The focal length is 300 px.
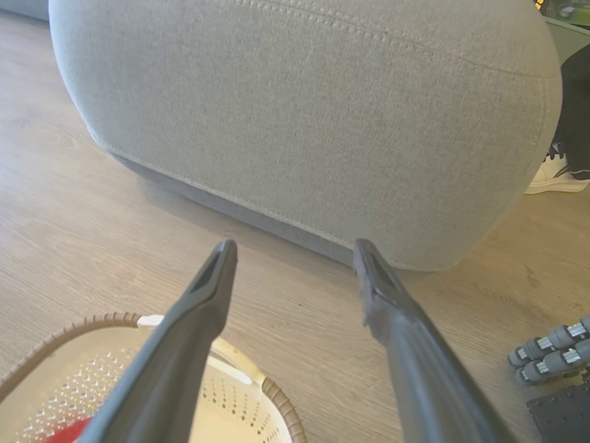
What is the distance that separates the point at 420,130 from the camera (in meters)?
0.24

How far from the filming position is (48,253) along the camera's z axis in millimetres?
455

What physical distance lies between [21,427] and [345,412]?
311 mm

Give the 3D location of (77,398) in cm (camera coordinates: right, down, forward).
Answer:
(-19.8, 16.2, 27.7)

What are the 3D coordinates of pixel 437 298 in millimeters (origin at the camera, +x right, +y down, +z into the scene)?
(224, 122, 474)

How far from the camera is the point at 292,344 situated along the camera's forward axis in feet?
1.34

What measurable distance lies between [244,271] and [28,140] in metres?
0.54

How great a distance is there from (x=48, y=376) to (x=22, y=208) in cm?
39.2

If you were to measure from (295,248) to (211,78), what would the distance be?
29.5 centimetres

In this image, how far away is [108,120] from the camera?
0.39 meters

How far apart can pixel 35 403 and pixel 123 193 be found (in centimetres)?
37.6

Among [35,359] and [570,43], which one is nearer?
[35,359]

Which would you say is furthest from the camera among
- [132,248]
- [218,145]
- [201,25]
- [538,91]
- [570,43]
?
[570,43]

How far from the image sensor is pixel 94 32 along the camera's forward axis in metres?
0.31

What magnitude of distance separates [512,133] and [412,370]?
0.800ft

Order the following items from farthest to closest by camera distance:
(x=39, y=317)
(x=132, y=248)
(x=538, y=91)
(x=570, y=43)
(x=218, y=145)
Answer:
(x=570, y=43), (x=132, y=248), (x=39, y=317), (x=218, y=145), (x=538, y=91)

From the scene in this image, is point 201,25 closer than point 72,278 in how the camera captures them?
Yes

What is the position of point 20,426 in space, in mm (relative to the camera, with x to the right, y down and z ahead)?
(-217, 162, 235)

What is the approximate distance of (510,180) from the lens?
25.7cm

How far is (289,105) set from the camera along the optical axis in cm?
27.1

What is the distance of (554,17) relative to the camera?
1132mm

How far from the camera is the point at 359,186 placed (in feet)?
0.97

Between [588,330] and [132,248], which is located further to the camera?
[132,248]
